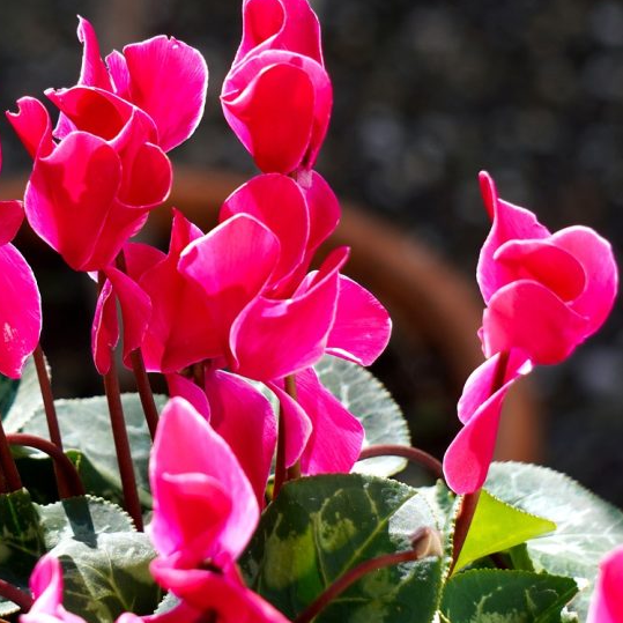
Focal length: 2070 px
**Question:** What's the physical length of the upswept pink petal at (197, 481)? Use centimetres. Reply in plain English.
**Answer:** About 3 cm.

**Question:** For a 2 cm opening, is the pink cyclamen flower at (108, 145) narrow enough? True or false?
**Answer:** false

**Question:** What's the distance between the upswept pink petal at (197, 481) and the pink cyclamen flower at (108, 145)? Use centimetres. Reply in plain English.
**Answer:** They're about 9 cm apart.

